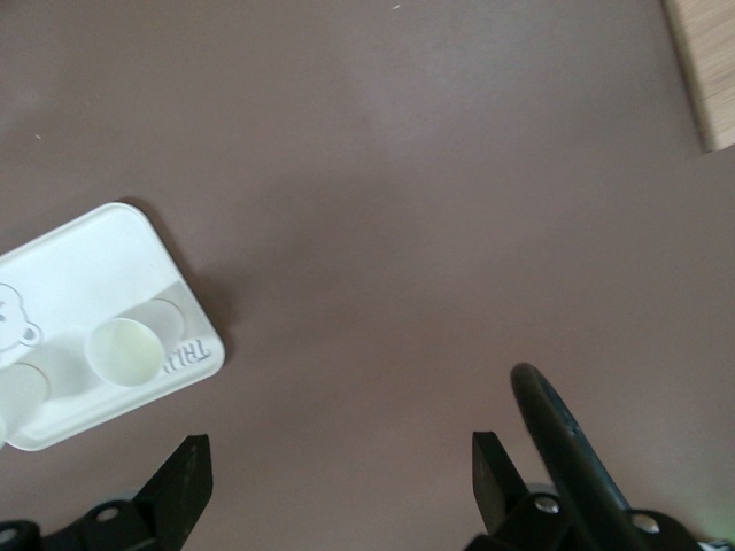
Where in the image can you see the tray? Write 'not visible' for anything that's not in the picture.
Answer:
(80,264)
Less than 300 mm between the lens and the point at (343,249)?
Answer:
no
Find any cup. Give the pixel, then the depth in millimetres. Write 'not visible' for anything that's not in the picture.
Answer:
(124,350), 440 mm
